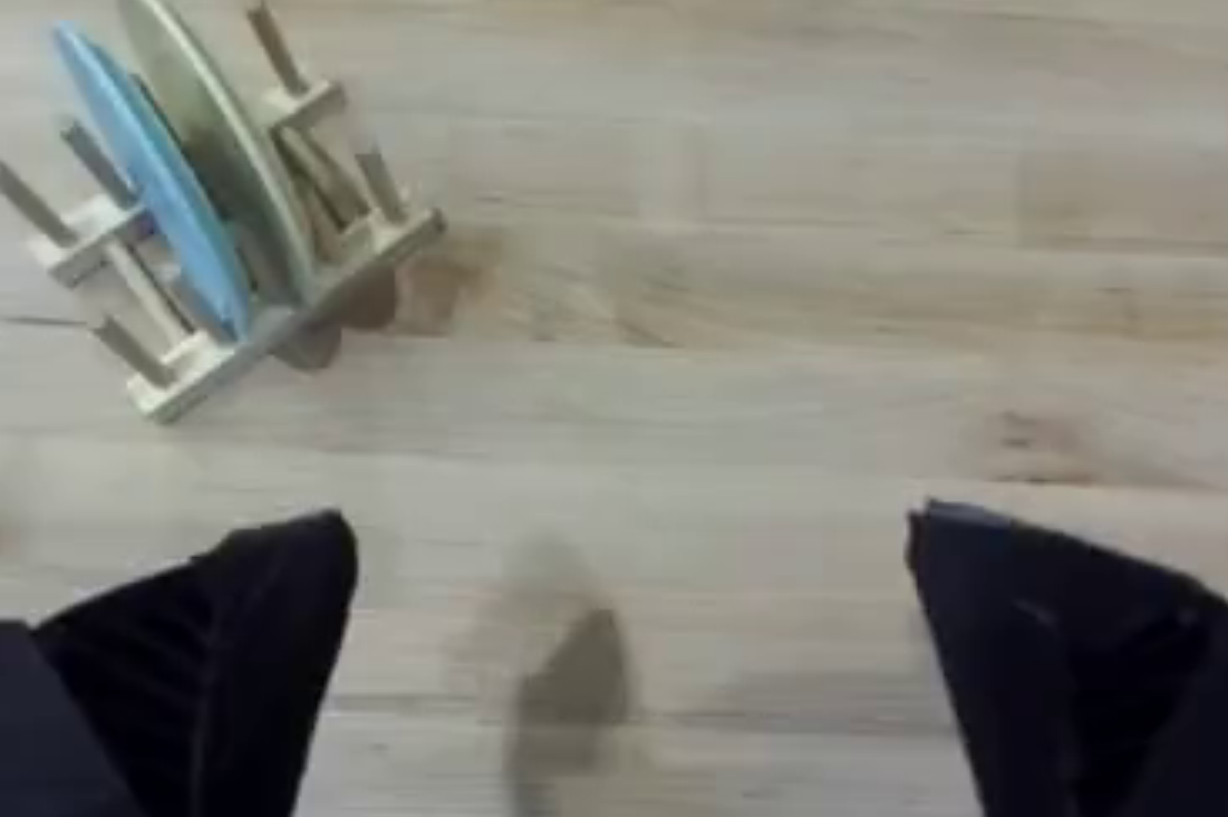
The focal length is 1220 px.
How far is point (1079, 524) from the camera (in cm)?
43.5
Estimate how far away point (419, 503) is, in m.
0.439
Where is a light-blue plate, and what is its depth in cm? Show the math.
Position in the image: (122, 112)
Endpoints: (72, 26), (250, 325)
Span in pixels = √((250 − 72)² + (325 − 26)²) = 348 px
True span ≈ 9.9 cm
Distance from the camera = focal length × true span / span in pixels = 1220 × 9.9 / 348 = 34.7 cm
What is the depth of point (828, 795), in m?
0.413
